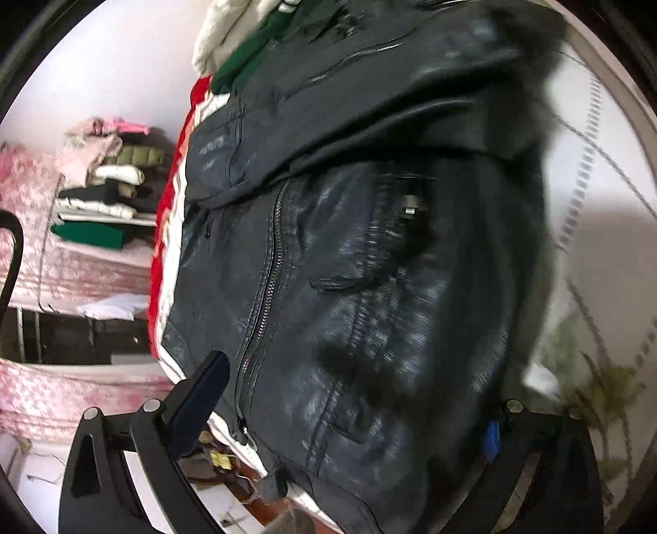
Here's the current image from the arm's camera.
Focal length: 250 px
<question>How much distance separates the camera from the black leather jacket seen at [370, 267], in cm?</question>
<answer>About 11.3 cm</answer>
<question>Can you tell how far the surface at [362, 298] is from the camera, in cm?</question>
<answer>About 11.5 cm</answer>
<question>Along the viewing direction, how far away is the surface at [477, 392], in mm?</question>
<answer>About 76 mm</answer>
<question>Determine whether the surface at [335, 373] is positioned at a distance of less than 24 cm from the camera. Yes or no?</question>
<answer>Yes</answer>
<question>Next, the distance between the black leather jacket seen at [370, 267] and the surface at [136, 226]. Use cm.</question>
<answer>About 195.5 cm</answer>
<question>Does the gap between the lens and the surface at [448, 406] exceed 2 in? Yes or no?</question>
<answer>Yes</answer>
